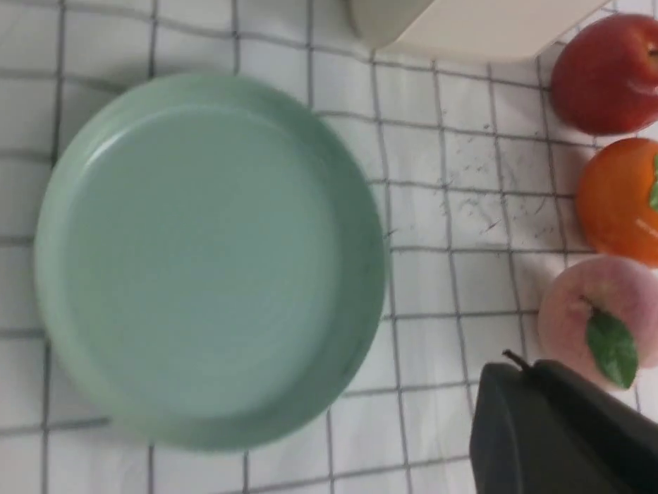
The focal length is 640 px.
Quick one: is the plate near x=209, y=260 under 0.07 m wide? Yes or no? no
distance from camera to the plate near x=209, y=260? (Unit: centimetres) From the viewpoint of this photo, the plate near x=209, y=260 is 32.8 cm away.
